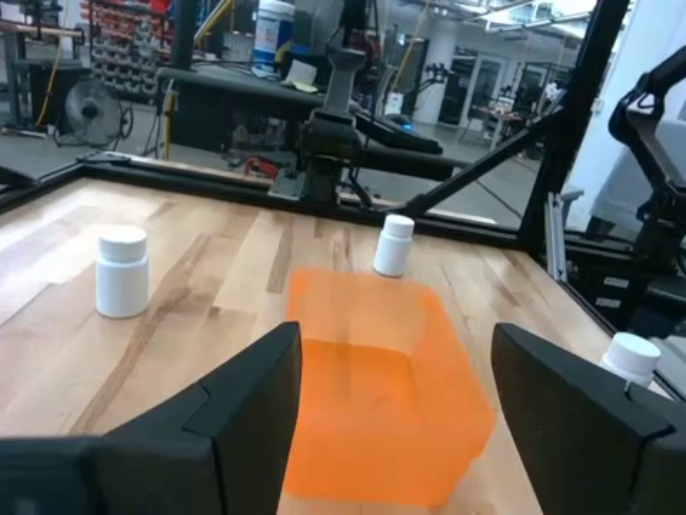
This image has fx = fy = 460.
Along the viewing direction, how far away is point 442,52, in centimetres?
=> approx. 399.7 centimetres
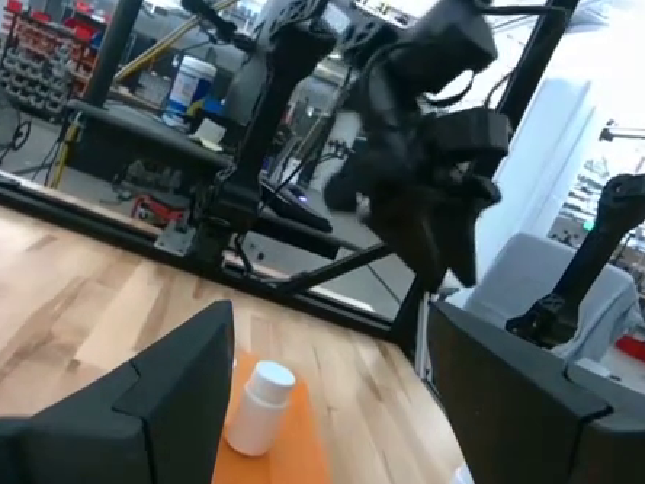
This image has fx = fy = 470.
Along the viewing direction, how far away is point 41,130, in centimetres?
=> approx. 360.8 centimetres
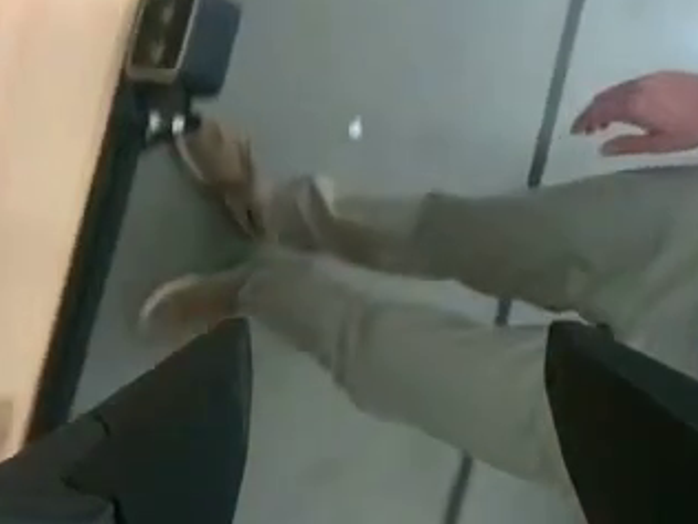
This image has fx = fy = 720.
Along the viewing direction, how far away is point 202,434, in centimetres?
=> approx. 7.9 centimetres
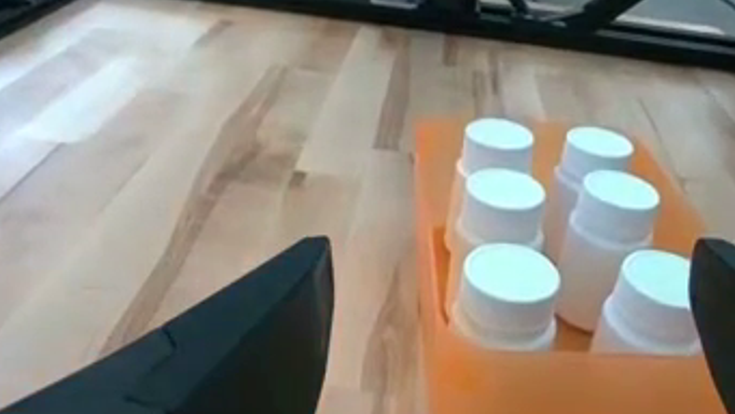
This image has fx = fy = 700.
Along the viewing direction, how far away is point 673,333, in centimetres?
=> approx. 24.4 centimetres
